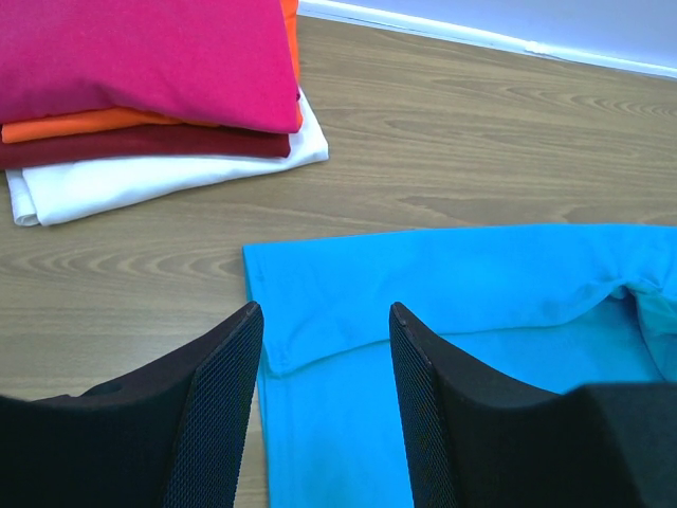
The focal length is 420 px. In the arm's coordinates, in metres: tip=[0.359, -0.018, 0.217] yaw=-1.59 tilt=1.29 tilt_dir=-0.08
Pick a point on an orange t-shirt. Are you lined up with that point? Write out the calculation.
Orange t-shirt: pixel (111, 119)
Where the gripper would land if lowered straight down: (282, 380)
Gap right in the image ≈ -0.143 m
Gap up in the image ≈ 0.176 m
Image right, in the arm's axes = (cos(yaw), sin(yaw)) = (cos(-1.59), sin(-1.59)) = (-0.019, -1.000)
Image up, in the arm's axes = (-sin(yaw), cos(yaw)) = (1.000, -0.019)
Move = gap right × image right + gap up × image up = -0.143 × (-0.019, -1.000) + 0.176 × (1.000, -0.019) = (0.179, 0.140) m
Goal = tip + move = (0.359, -0.018) + (0.179, 0.140) = (0.538, 0.122) m
Length of the move = √(0.179² + 0.140²) = 0.227 m
Lined up (within 0.02 m)? 0.227 ≥ 0.02, so no
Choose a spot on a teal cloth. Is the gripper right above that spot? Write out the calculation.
Teal cloth: pixel (565, 307)
Where the gripper would land if lowered straight down: (282, 380)
Gap right in the image ≈ 0.268 m
Gap up in the image ≈ 0.075 m
Image right, in the arm's axes = (cos(yaw), sin(yaw)) = (cos(-1.59), sin(-1.59)) = (-0.019, -1.000)
Image up, in the arm's axes = (-sin(yaw), cos(yaw)) = (1.000, -0.019)
Move = gap right × image right + gap up × image up = 0.268 × (-0.019, -1.000) + 0.075 × (1.000, -0.019) = (0.070, -0.269) m
Goal = tip + move = (0.359, -0.018) + (0.070, -0.269) = (0.429, -0.287) m
Length of the move = √(0.070² + (-0.269)²) = 0.278 m
Lined up (within 0.02 m)? 0.278 ≥ 0.02, so no
